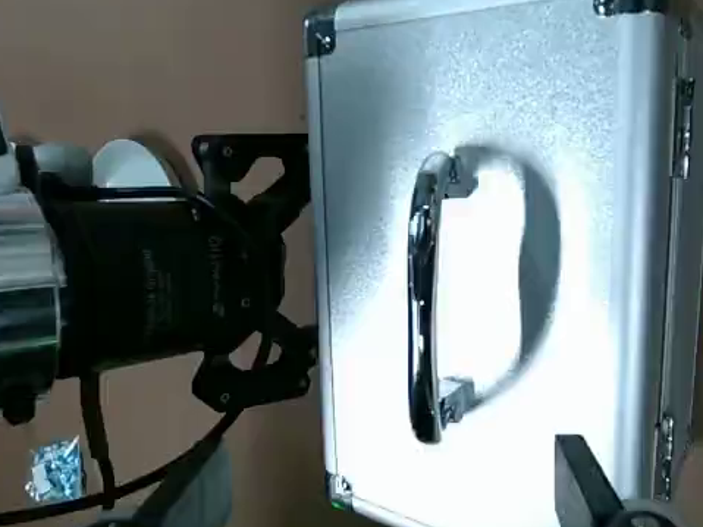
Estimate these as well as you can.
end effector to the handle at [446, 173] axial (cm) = 6.0
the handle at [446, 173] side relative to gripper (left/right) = right
